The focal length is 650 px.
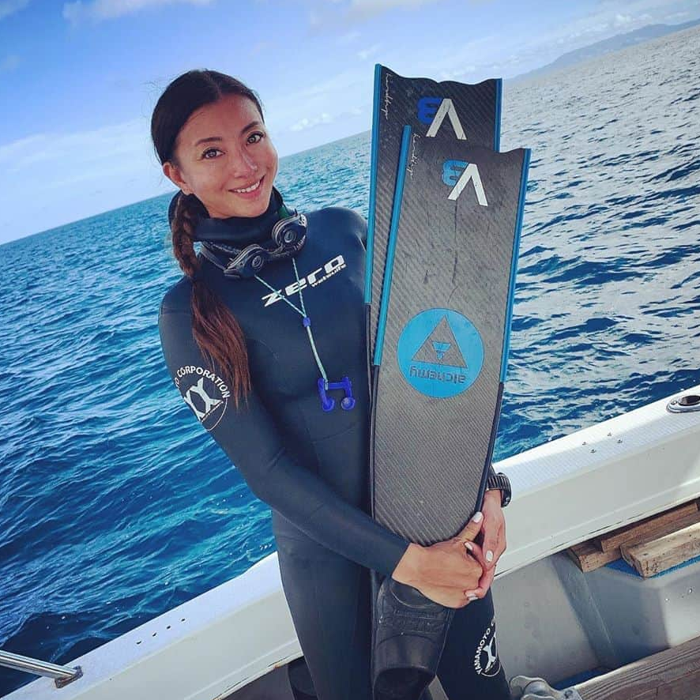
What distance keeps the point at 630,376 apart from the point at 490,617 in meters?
4.53

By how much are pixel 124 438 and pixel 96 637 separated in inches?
137

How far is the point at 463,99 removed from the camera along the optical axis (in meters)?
1.49

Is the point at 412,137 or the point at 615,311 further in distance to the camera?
the point at 615,311

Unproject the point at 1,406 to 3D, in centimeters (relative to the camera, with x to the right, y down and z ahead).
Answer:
(-575, 94, 1078)

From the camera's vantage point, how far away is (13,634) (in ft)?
14.8

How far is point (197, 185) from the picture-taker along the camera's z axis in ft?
4.65

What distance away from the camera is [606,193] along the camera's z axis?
12693mm

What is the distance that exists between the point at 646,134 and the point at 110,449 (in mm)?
16676

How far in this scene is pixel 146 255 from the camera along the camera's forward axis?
1080 inches

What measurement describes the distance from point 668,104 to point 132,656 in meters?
25.5

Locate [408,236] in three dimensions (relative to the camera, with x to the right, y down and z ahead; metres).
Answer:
(0.13, -0.25, 1.44)

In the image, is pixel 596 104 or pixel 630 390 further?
pixel 596 104

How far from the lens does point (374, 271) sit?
1.43 metres

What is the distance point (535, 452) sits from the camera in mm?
2162

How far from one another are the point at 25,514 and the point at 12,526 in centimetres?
18

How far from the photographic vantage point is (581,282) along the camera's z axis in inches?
322

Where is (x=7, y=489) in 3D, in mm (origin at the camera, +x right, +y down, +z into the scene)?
(-3693, 1505, 7015)

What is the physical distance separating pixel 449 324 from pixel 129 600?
12.9 feet

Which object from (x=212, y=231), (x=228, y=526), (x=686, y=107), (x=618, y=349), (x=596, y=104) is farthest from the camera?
(x=596, y=104)

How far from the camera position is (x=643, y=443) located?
6.36 feet

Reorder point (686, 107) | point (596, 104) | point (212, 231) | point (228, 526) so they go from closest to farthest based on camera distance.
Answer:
point (212, 231) → point (228, 526) → point (686, 107) → point (596, 104)
